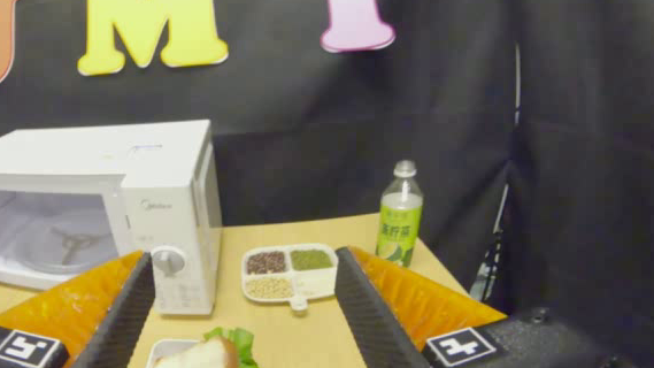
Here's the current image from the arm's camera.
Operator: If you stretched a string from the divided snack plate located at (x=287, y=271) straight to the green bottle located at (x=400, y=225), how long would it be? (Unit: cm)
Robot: approximately 19.4 centimetres
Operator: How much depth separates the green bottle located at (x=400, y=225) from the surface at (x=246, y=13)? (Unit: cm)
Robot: approximately 13.9 centimetres
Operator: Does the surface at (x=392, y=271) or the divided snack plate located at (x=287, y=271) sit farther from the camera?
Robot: the divided snack plate located at (x=287, y=271)
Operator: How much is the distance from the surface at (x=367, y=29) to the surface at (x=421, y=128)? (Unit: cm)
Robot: approximately 29.2 centimetres
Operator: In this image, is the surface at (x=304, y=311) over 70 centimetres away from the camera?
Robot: no
